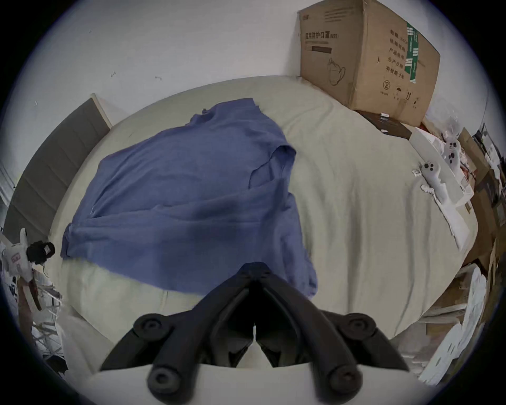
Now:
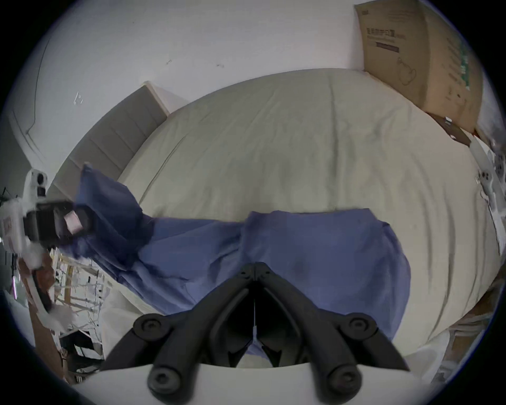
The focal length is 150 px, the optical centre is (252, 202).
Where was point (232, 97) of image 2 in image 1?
[160, 112]
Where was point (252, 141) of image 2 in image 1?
[151, 161]
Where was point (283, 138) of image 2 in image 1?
[174, 156]
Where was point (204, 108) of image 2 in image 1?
[136, 123]
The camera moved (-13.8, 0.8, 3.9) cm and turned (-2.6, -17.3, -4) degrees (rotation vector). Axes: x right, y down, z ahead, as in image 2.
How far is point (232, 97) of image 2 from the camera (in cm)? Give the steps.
Match in image 1: (160, 112)
Lens distortion: too large to triangulate
Depth by eye ≈ 58.2 cm
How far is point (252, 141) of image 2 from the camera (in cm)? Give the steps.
Match in image 1: (151, 161)
Lens distortion: too large to triangulate
Depth by eye ≈ 32.1 cm
